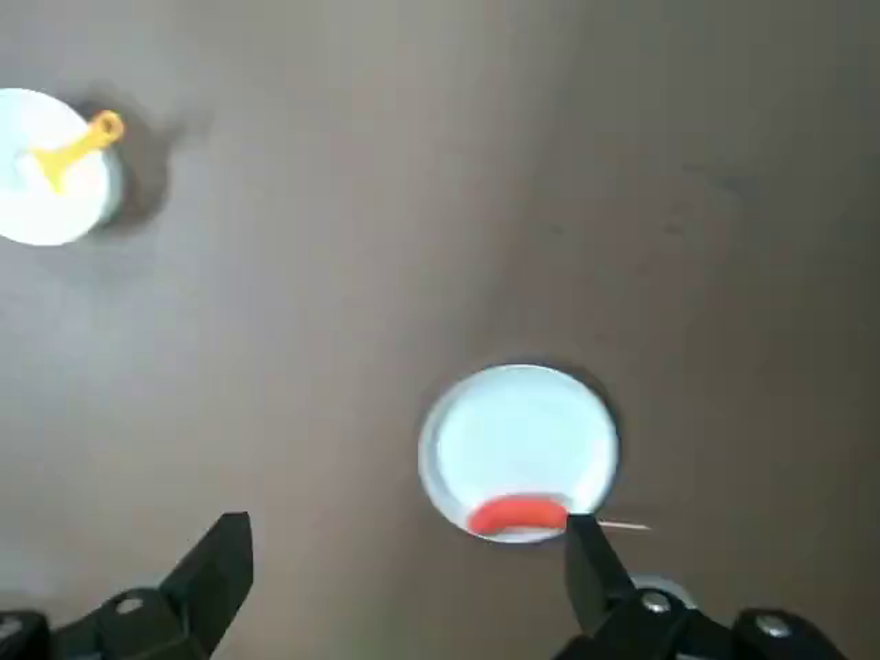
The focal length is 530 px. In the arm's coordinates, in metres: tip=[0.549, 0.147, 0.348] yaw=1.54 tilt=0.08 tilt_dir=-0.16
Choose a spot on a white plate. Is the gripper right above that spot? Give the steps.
White plate: at (517, 429)
Spot straight below the gripper: (437, 318)
Error right in the picture ~ 0.076 m
Error up in the picture ~ -0.109 m
Picture right, in the arm's axes = (cos(yaw), sin(yaw)) = (cos(1.54), sin(1.54)) = (0.031, 1.000)
Picture up, in the arm's axes = (-sin(yaw), cos(yaw)) = (-1.000, 0.031)
Move = error right * picture right + error up * picture up = 0.076 * (0.031, 1.000) + (-0.109) * (-1.000, 0.031) = (0.111, 0.073) m
Target = tip + move = (0.549, 0.147) + (0.111, 0.073) = (0.660, 0.220) m
Distance to move = sqrt(0.111**2 + 0.073**2) = 0.133 m
Lined up (within 0.02 m)? 0.133 >= 0.02, so no
